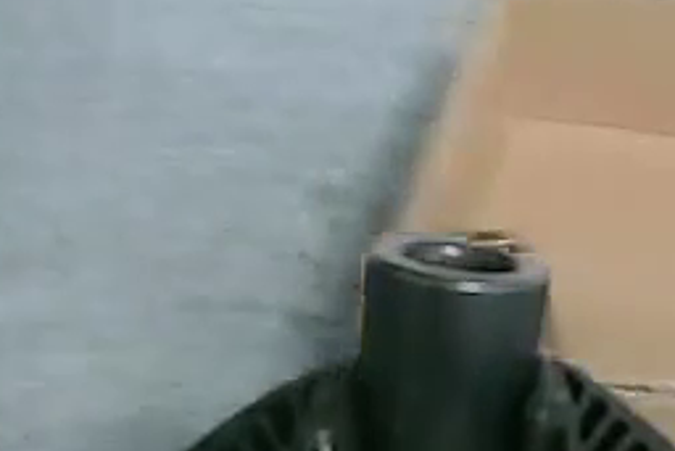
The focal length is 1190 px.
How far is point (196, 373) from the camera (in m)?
0.287
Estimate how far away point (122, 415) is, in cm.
27.4
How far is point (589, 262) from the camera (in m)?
0.339
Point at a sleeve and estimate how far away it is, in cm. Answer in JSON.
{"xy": [444, 357], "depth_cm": 11.7}
